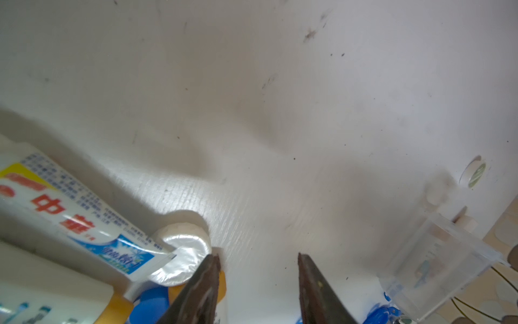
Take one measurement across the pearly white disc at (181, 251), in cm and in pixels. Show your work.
Real size ≈ 4.8 cm
Edges: (177, 285), (185, 222)
Apparent size = √((185 - 177)² + (285 - 222)²) = 64 px
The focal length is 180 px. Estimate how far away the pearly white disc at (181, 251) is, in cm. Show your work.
Depth = focal length × real size / apparent size = 180 × 4.8 / 64 = 13.5 cm
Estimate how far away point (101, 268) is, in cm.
12.0
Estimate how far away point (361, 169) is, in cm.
18.4
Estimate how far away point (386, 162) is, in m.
0.20
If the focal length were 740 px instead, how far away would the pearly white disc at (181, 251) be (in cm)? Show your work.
Depth = focal length × real size / apparent size = 740 × 4.8 / 64 = 55.5 cm
